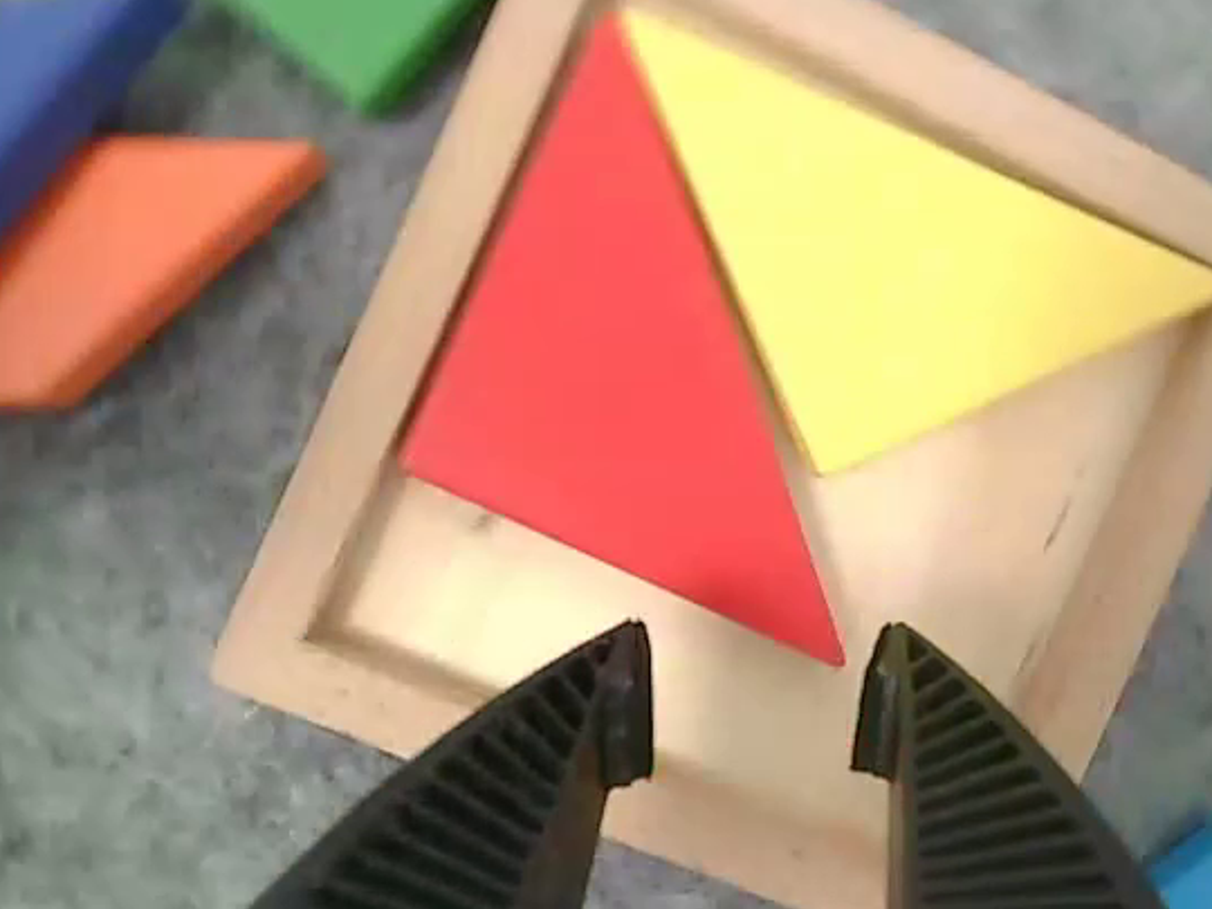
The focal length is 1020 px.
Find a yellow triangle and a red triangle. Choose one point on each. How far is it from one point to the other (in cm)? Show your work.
Yellow triangle: pixel (885, 248), depth ≈ 15.3 cm
Red triangle: pixel (613, 362), depth ≈ 14.8 cm
Gap across the image ≈ 4.4 cm
Depth gap = 15.3 − 14.8 = 0.5 cm
Total distance = √(gap across the image² + depth gap²) = √(4.4² + 0.5²) = 4.4 cm
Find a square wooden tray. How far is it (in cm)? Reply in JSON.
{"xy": [299, 595], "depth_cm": 14.4}
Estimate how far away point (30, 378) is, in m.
0.132
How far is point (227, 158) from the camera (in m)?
0.135
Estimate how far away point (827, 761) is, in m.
0.163
